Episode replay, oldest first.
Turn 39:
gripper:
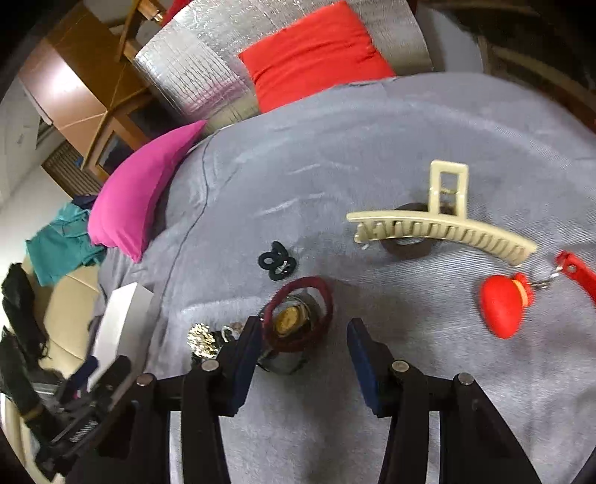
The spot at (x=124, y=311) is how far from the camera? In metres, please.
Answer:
0.29 m
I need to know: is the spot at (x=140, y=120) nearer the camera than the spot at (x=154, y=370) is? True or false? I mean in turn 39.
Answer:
false
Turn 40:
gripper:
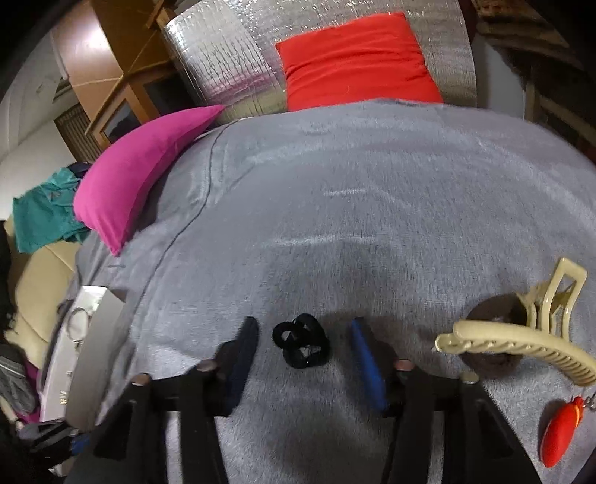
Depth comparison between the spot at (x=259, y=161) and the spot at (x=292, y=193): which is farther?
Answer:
the spot at (x=259, y=161)
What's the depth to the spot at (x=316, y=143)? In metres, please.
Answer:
0.33 m
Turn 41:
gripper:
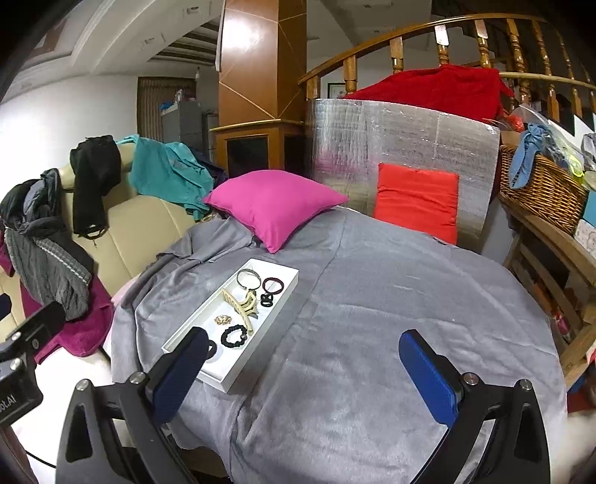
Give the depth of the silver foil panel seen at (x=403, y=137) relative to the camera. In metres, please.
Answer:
0.91 m
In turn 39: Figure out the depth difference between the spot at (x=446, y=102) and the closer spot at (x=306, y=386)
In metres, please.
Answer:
0.08 m
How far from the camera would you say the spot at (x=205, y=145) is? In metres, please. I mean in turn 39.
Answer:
0.48 m
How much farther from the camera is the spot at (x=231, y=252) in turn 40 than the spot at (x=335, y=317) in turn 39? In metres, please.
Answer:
0.07 m
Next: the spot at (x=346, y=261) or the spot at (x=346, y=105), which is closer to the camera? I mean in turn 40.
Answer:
the spot at (x=346, y=261)
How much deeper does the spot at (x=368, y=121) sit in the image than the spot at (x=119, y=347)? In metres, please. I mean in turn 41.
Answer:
0.57 m
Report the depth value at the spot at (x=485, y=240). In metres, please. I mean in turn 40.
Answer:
0.13 m
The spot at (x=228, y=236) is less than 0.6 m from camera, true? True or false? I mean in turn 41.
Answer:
false
